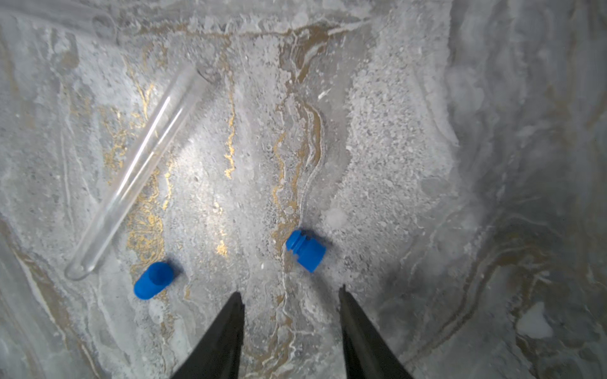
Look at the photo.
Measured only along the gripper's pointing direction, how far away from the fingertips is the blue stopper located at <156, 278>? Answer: About 2.9 centimetres.
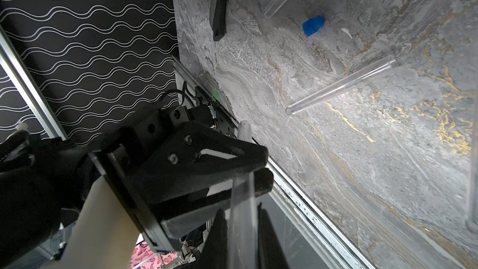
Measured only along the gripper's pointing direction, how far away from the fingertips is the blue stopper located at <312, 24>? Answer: About 17.1 centimetres.
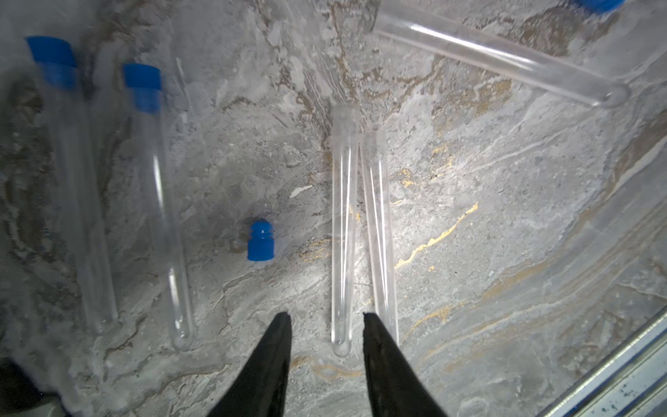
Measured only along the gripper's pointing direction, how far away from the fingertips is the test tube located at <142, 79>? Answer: About 7.6 centimetres.
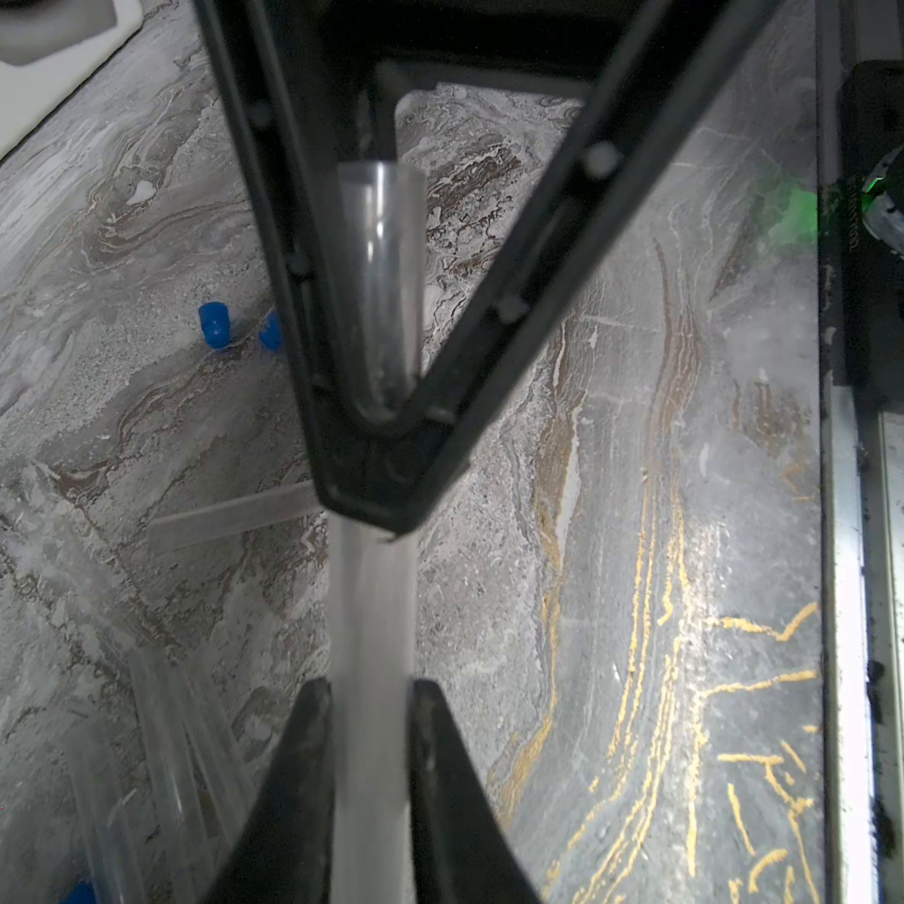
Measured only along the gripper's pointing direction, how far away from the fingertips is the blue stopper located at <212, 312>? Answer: About 21.1 centimetres.
